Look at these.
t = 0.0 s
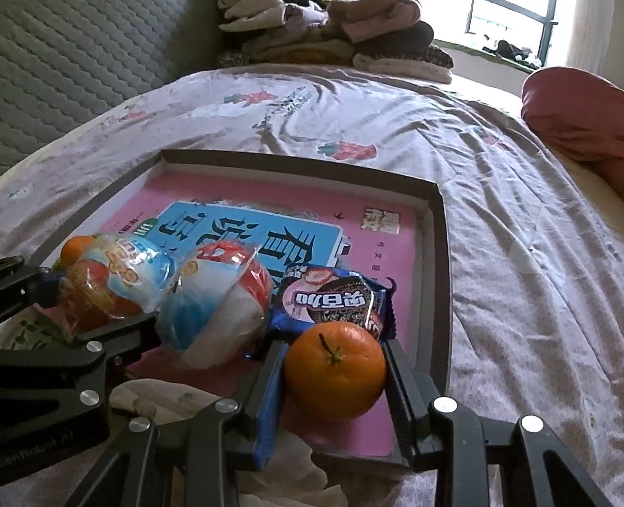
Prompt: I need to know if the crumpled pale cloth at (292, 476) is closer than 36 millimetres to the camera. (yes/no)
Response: no

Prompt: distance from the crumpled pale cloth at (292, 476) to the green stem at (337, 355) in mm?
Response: About 46 millimetres.

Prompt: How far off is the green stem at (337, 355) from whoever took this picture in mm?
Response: 93 millimetres from the camera.

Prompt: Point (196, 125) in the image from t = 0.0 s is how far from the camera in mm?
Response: I'd estimate 419 millimetres.

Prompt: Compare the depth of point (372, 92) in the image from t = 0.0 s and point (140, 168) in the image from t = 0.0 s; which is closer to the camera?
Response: Point (140, 168) in the image from t = 0.0 s sits closer.

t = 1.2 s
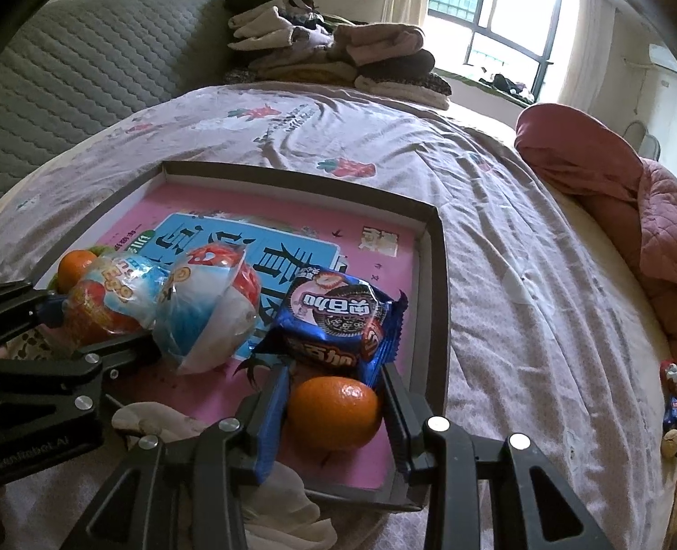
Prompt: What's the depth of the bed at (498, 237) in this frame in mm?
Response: Its depth is about 260 millimetres.

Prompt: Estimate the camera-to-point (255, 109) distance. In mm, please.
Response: 495 millimetres or so.

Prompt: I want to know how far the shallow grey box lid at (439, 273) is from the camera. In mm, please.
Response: Roughly 176 millimetres from the viewpoint.

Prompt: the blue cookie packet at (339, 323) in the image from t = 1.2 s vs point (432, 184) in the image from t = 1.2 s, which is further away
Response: My answer is point (432, 184) in the image from t = 1.2 s.

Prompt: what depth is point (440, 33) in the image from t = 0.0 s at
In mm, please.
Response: That's 2092 millimetres.

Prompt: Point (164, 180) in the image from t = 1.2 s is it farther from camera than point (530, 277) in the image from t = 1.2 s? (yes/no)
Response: yes

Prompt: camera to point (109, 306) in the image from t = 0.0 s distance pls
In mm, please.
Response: 116 millimetres from the camera.

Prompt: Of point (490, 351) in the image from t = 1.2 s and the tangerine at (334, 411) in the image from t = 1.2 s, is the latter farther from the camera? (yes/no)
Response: no

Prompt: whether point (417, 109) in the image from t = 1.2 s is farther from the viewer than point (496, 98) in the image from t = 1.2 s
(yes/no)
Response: no

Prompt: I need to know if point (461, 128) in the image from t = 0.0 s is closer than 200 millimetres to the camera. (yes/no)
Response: no

